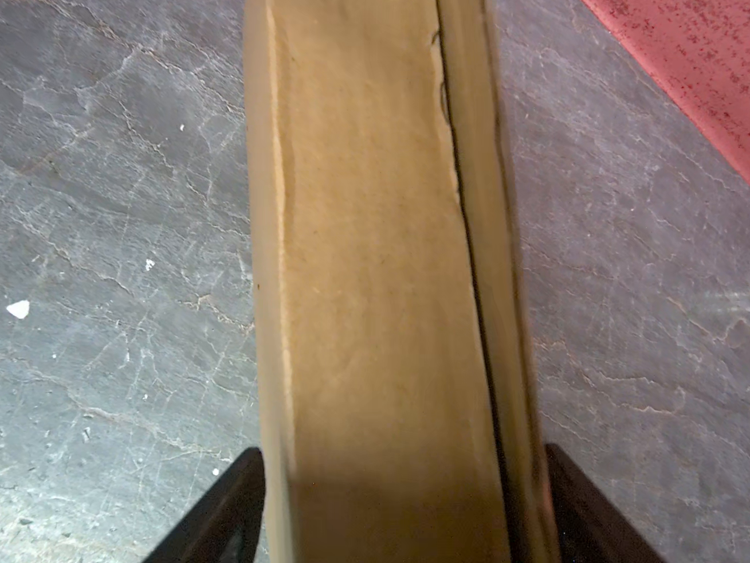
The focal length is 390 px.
What depth does the camera see the paper box at pixel [362, 272] at?
Approximately 7.8 cm.
how far up or down should you move the gripper, in its own frame, to line up on the paper box at pixel [362, 272]?
4.8 cm up.
what sideways move puts the gripper in line with the paper box at pixel [362, 272]?
0.5 cm left.
